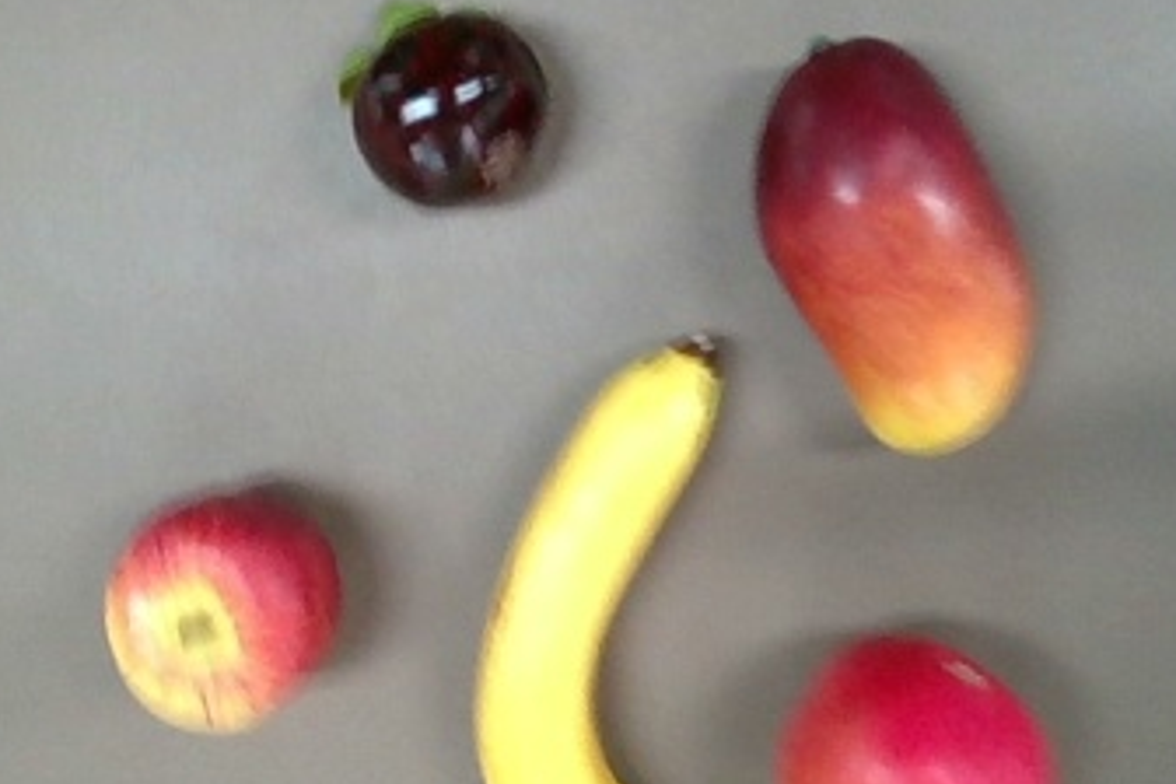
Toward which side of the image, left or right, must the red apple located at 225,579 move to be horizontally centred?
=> Right.
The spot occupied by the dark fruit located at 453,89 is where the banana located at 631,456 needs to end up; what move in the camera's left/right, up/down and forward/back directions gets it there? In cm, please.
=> Left 5.4 cm, then up 10.8 cm, then back 1.6 cm.
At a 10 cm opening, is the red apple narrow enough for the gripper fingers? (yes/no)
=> Yes.
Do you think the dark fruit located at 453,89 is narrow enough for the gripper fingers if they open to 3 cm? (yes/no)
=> No.
